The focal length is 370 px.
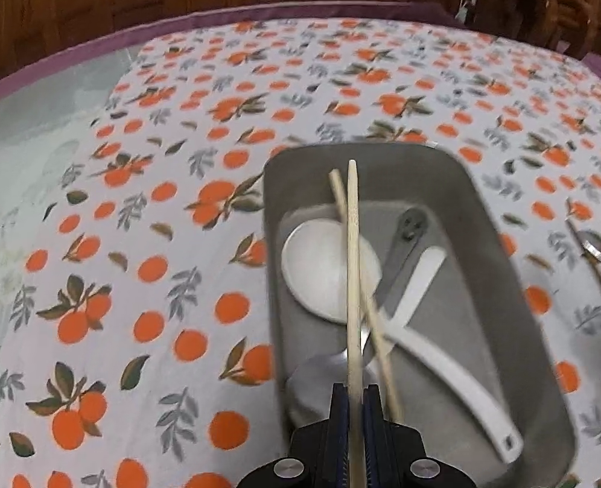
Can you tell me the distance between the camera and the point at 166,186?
285 millimetres

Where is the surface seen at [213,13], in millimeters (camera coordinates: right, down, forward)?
(-284, -704, 951)

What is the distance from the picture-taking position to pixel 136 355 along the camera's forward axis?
0.646 feet

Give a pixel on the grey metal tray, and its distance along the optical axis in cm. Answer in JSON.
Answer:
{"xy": [514, 316], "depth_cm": 16.3}

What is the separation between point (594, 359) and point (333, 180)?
0.211 m

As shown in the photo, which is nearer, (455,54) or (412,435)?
(412,435)

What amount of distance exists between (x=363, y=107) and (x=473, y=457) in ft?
1.042

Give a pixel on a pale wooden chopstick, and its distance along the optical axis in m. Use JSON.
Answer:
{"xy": [354, 286], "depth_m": 0.157}

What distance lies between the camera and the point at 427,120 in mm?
338

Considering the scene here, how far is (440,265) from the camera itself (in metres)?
0.217

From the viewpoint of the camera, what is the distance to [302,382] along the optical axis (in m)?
0.159

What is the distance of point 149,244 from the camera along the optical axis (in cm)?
24.8

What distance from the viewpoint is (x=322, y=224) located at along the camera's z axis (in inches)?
8.31

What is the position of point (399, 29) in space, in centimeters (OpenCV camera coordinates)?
(14.5, -36.1, 52.4)

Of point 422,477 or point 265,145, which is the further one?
point 265,145

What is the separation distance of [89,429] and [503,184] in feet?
1.153

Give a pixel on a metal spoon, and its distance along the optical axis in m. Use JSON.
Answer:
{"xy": [315, 382], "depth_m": 0.159}

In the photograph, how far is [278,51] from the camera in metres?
0.449

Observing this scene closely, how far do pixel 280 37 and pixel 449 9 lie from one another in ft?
2.858

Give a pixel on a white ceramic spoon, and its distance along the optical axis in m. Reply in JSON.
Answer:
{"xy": [327, 268], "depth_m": 0.200}

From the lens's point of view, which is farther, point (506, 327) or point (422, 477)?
point (506, 327)
